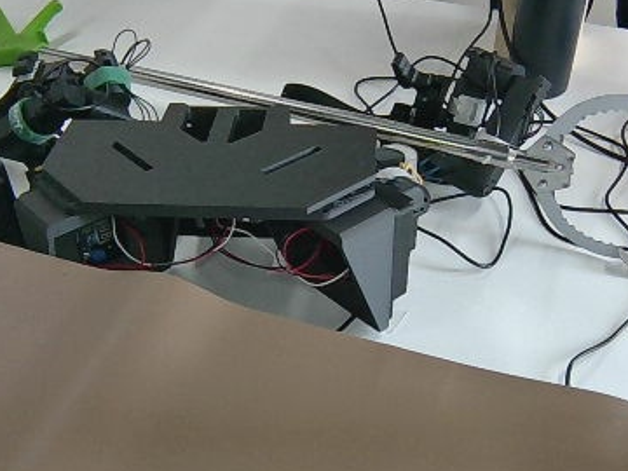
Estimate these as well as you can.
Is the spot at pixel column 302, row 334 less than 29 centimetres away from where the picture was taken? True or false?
False
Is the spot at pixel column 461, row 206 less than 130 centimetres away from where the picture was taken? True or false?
True
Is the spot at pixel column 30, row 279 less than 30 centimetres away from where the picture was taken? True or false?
False
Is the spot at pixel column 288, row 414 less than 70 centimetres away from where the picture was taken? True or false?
True
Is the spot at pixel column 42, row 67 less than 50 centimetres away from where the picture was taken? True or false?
False
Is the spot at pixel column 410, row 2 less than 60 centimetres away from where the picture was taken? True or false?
False
